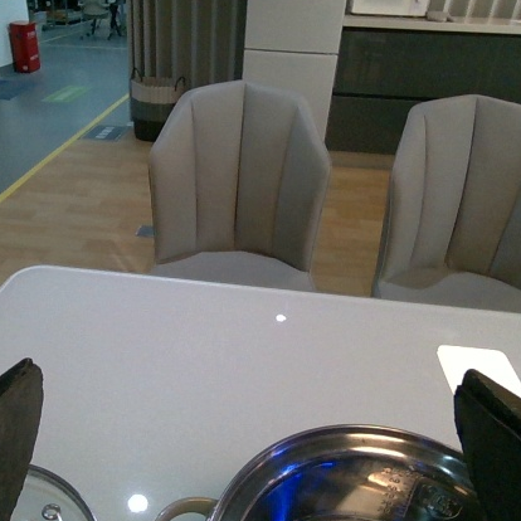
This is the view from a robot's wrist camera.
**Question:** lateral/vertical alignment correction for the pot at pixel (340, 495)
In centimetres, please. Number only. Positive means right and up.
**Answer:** (+9.6, -25.9)

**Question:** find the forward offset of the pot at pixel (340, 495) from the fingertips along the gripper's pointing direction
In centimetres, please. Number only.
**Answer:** 16.4

